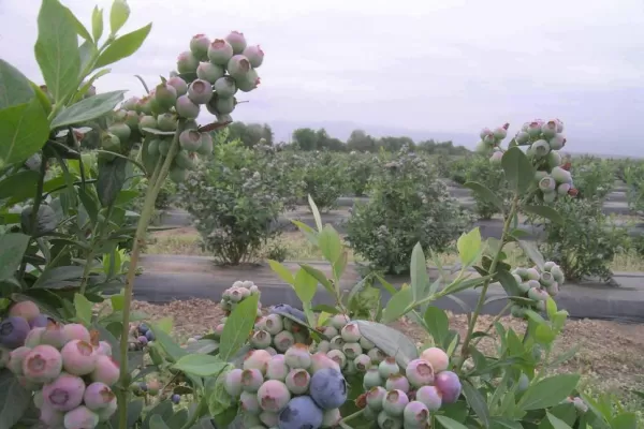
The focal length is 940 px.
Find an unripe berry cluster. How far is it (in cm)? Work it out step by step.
Pixel: (537, 286)
Edge pixels: (512, 314), (557, 265)
Span in pixels = √((557 − 512)² + (314 − 265)²) = 67 px
True span ≈ 4.3 cm
Depth = focal length × true span ÷ span in pixels = 940 × 4.3 ÷ 67 = 60.3 cm
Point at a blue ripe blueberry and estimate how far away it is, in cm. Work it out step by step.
Pixel: (328, 388)
Edge pixels: (323, 369), (333, 408)
Span in pixels = √((333 − 323)² + (408 − 369)²) = 40 px
True span ≈ 1.6 cm
Depth = focal length × true span ÷ span in pixels = 940 × 1.6 ÷ 40 = 37.6 cm
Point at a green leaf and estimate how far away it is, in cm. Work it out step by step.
Pixel: (88, 108)
Edge pixels: (52, 124), (126, 91)
Span in pixels = √((126 − 52)² + (124 − 91)²) = 81 px
True span ≈ 3.5 cm
Depth = focal length × true span ÷ span in pixels = 940 × 3.5 ÷ 81 = 40.6 cm
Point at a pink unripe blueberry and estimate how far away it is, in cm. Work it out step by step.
Pixel: (64, 393)
Edge pixels: (44, 400), (84, 384)
Span in pixels = √((84 − 44)² + (400 − 384)²) = 43 px
True span ≈ 1.7 cm
Depth = focal length × true span ÷ span in pixels = 940 × 1.7 ÷ 43 = 37.2 cm
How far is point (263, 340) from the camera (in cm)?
42.6
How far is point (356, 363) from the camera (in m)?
0.435
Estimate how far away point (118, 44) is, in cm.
42.7
